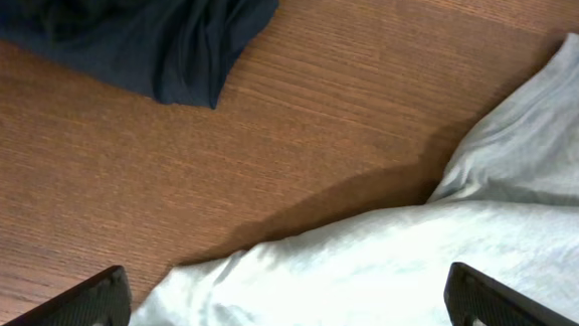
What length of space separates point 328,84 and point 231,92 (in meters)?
0.069

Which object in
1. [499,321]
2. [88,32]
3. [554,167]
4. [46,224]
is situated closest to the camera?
[499,321]

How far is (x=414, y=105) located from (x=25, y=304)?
29.2 centimetres

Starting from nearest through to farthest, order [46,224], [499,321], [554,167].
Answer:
[499,321] < [46,224] < [554,167]

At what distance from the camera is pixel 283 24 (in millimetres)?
238

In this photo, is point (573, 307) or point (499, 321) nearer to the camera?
point (499, 321)

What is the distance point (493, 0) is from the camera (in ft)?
0.825

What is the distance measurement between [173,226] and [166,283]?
0.036 meters

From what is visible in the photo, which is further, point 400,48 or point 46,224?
point 400,48

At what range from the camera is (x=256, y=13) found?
0.203 metres

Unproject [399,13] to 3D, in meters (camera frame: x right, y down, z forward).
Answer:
(0.083, -0.112, 0.245)

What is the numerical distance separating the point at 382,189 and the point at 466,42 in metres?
0.131

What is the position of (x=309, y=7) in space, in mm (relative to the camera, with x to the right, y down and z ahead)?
(14, -114, 240)

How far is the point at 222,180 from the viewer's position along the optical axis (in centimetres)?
22.2

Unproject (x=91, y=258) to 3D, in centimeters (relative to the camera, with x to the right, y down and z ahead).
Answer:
(-12.9, 6.2, 21.0)

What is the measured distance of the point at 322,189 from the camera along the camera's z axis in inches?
8.89

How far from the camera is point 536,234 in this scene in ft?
0.754

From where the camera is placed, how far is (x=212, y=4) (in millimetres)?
203

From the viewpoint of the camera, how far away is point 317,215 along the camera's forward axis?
22.4cm

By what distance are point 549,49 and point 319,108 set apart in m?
0.187

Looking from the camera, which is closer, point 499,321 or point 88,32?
point 499,321

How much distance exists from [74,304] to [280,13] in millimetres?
222

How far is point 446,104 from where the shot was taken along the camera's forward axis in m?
0.239
